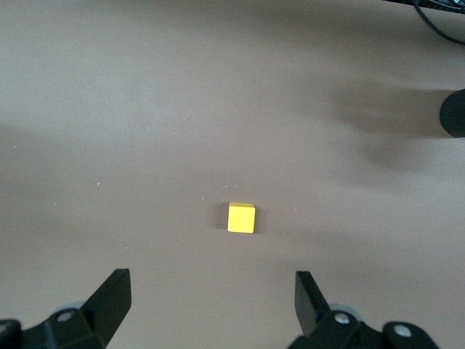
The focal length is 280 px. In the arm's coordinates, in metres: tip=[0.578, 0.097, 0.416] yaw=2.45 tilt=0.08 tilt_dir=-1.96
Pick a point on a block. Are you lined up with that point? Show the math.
Block: at (241, 217)
Where the gripper would land: (232, 195)
Error right in the image: about 0.019 m
Error up in the image: about -0.037 m
Image right, in the arm's axes = (cos(yaw), sin(yaw)) = (cos(2.45), sin(2.45)) = (-0.770, 0.638)
Image up, in the arm's axes = (-sin(yaw), cos(yaw)) = (-0.638, -0.770)
Move = error right * image right + error up * image up = 0.019 * (-0.770, 0.638) + (-0.037) * (-0.638, -0.770) = (0.009, 0.041) m
New position = tip + move = (0.578, 0.097) + (0.009, 0.041) = (0.587, 0.138) m
Distance to move = sqrt(0.009^2 + 0.041^2) = 0.042 m
Lined up (within 0.02 m)? 0.042 >= 0.02, so no
